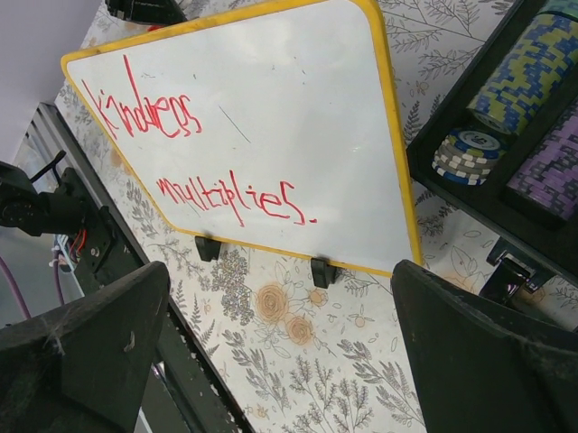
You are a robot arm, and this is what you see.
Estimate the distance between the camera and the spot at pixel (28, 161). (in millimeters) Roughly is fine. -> around 766 mm
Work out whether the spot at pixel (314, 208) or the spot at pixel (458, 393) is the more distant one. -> the spot at pixel (314, 208)
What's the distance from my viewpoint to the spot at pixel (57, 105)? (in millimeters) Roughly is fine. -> around 725 mm
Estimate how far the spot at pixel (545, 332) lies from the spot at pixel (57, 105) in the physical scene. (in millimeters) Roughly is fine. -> around 842 mm
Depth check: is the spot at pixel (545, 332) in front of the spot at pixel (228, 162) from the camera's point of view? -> yep
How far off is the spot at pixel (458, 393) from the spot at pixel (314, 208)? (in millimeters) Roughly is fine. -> around 214 mm
